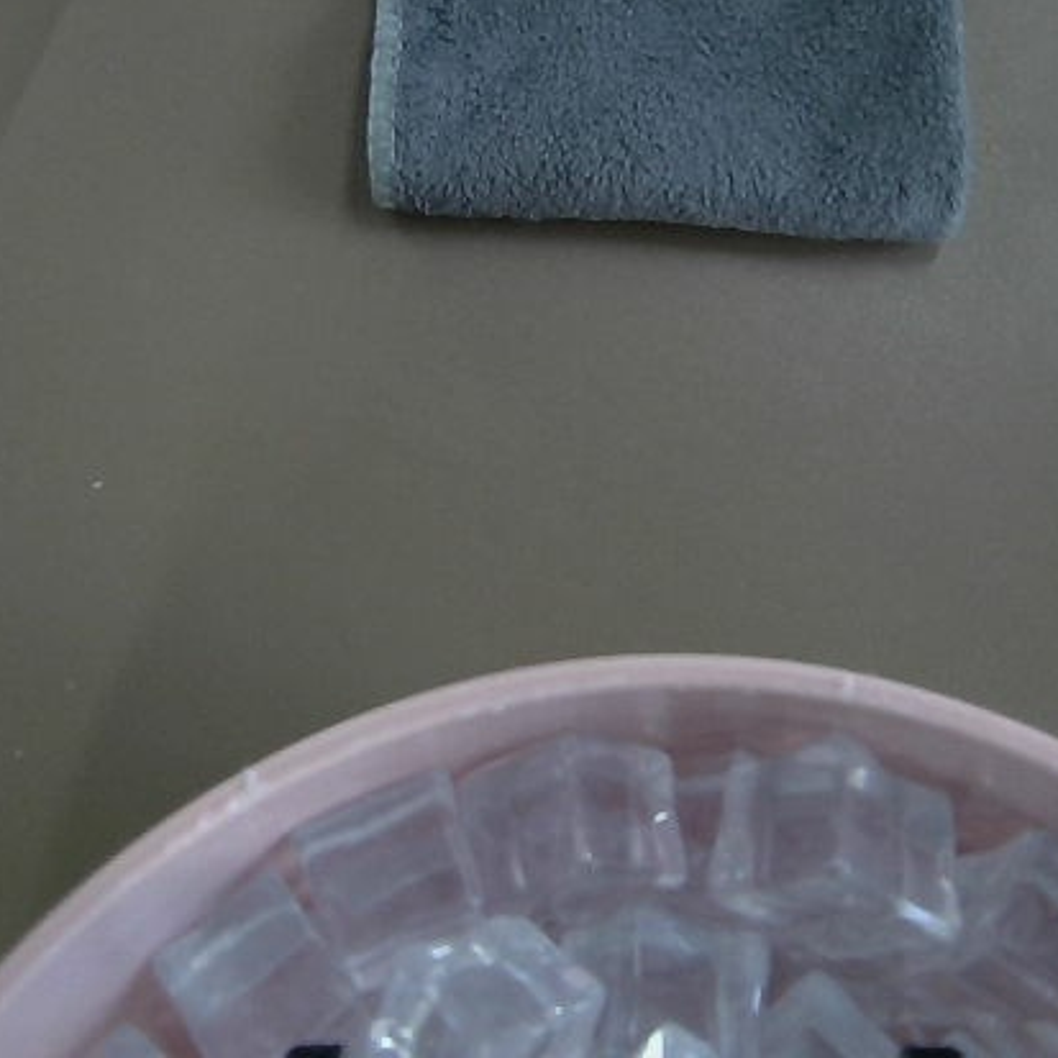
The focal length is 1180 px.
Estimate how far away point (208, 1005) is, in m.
0.16
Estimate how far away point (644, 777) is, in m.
0.16
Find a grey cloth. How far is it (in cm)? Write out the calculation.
Location: (695, 26)
Endpoints: (377, 34), (959, 34)
Apparent span = 959 - 377 = 582 px
Physical span ≈ 12.0 cm
Distance from the camera = focal length * physical span / apparent span = 1180 * 12.0 / 582 = 24.3 cm
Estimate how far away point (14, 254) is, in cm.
25.3
